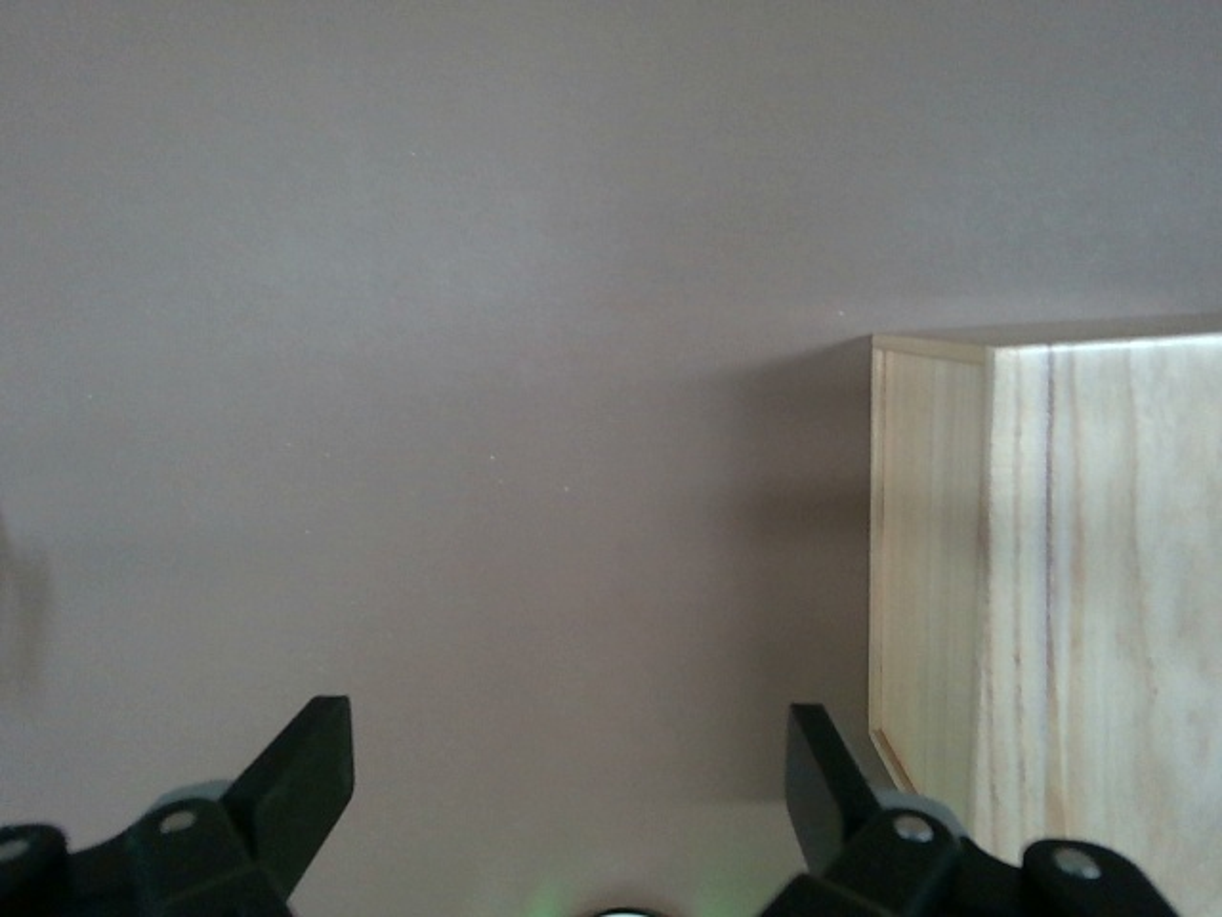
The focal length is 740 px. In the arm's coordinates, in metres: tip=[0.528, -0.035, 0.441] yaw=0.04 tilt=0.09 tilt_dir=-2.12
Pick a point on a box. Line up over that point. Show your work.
Box: at (1070, 595)
Spot straight below the gripper: (631, 453)
Error right in the image ≈ 0.242 m
Error up in the image ≈ -0.049 m
Image right, in the arm's axes = (cos(yaw), sin(yaw)) = (cos(0.04), sin(0.04)) = (0.999, 0.040)
Image up, in the arm's axes = (-sin(yaw), cos(yaw)) = (-0.040, 0.999)
Move = error right · image right + error up · image up = 0.242 · (0.999, 0.040) + (-0.049) · (-0.040, 0.999) = (0.244, -0.039) m
Goal = tip + move = (0.528, -0.035) + (0.244, -0.039) = (0.772, -0.074) m
Length of the move = √(0.244² + (-0.039)²) = 0.247 m
Lined up to begin with (within 0.02 m)? 0.247 ≥ 0.02, so no
